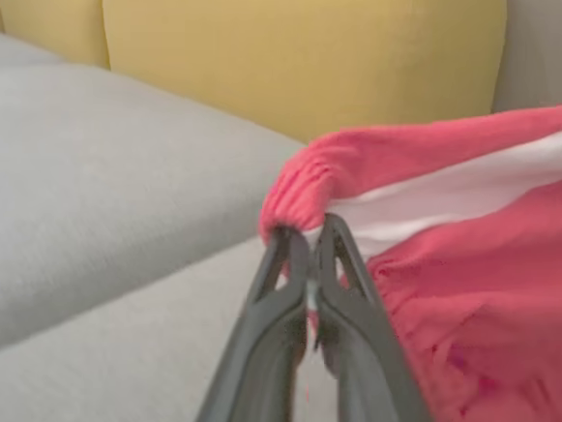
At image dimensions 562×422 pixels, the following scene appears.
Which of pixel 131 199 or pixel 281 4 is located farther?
pixel 281 4

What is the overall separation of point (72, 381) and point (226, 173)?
386 millimetres

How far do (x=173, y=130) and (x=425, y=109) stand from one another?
0.40 m

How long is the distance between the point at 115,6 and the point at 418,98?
39.81 inches

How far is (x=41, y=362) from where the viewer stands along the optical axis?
313 mm

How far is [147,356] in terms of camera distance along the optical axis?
31.2 cm

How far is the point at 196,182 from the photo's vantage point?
61.9 cm

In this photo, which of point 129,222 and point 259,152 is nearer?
point 129,222

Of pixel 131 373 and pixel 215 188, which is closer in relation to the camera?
pixel 131 373

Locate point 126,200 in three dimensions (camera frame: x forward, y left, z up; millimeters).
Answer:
(567, 181, 12)

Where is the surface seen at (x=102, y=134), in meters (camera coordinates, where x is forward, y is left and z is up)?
(0.741, 0.275, 0.119)

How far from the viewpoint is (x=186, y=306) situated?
1.184 ft

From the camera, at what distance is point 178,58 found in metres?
1.14

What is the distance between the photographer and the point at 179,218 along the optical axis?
1.858ft

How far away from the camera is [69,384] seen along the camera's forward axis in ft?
0.96

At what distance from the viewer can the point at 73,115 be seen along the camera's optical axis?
0.83 meters

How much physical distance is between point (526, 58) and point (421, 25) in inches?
11.33
